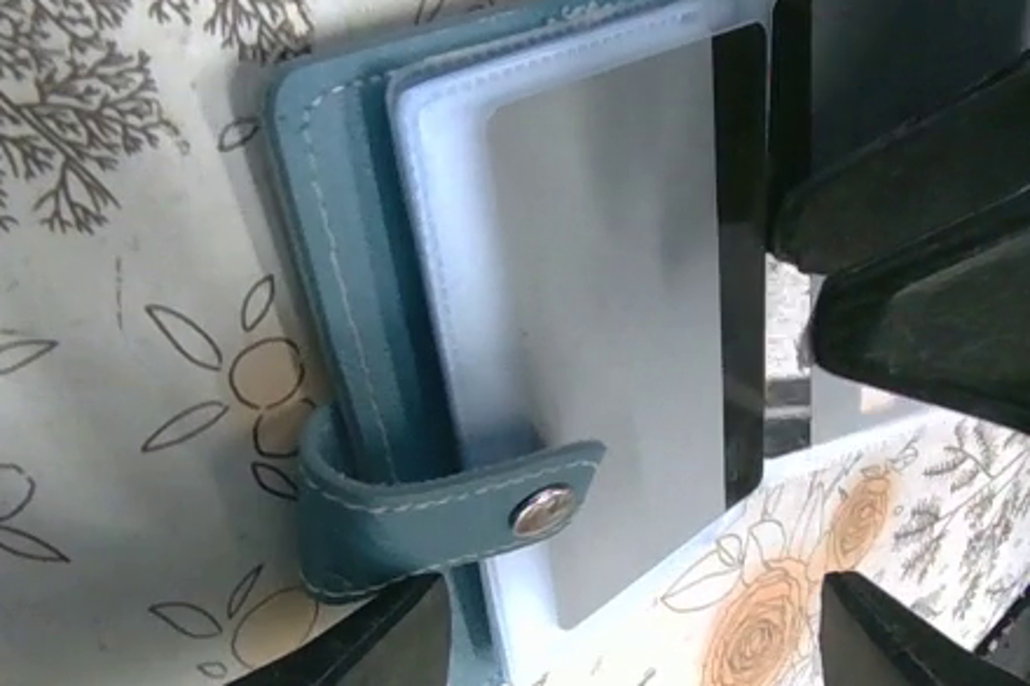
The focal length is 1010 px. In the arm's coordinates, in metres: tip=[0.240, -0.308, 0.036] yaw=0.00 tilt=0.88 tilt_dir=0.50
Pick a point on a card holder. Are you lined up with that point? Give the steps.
Card holder: at (422, 502)
Where the gripper would land if lowered vertically: (571, 543)
Error right in the picture ≈ -0.029 m
Error up in the picture ≈ 0.022 m
Picture right, in the arm's axes = (cos(yaw), sin(yaw)) = (cos(0.00), sin(0.00)) = (1.000, 0.000)
Picture up, in the arm's axes = (-sin(yaw), cos(yaw)) = (0.000, 1.000)
Move = error right · picture right + error up · picture up = -0.029 · (1.000, 0.000) + 0.022 · (0.000, 1.000) = (-0.029, 0.022) m
Goal = tip + move = (0.240, -0.308) + (-0.029, 0.022) = (0.211, -0.286) m
Distance to move = √((-0.029)² + 0.022²) = 0.036 m
Lined up (within 0.02 m)? 0.036 ≥ 0.02, so no
